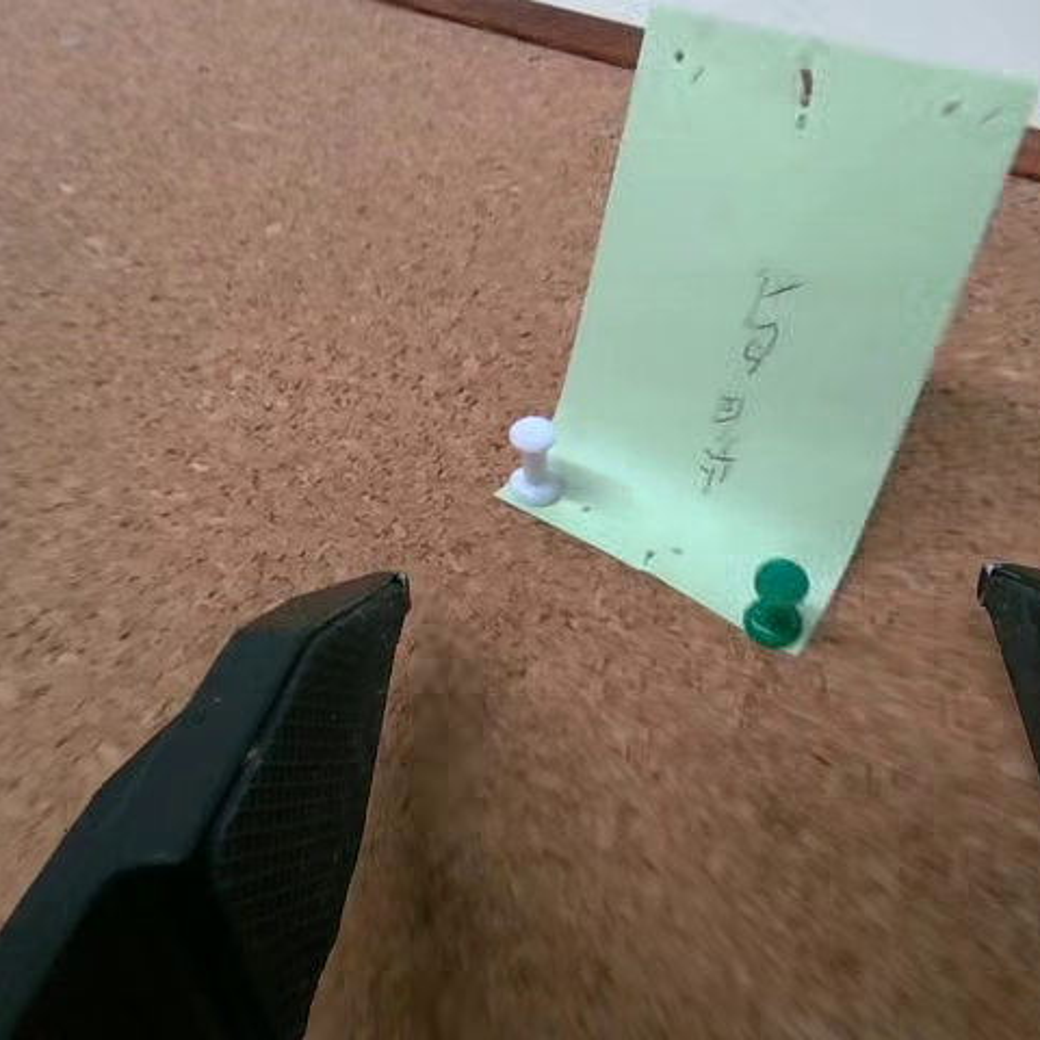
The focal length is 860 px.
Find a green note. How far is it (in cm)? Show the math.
Location: (796, 326)
Edges: (665, 584), (846, 46)
Apparent size = sqrt((846 - 665)^2 + (584 - 46)^2) = 568 px
True size ≈ 7.3 cm
Distance from the camera = focal length * true size / apparent size = 860 * 7.3 / 568 = 11.1 cm
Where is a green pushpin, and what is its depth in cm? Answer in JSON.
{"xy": [776, 603], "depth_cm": 10.7}
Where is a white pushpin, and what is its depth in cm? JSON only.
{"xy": [536, 460], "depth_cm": 12.2}
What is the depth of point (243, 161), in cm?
18.9
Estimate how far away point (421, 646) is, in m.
0.114
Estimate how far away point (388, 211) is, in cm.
17.6
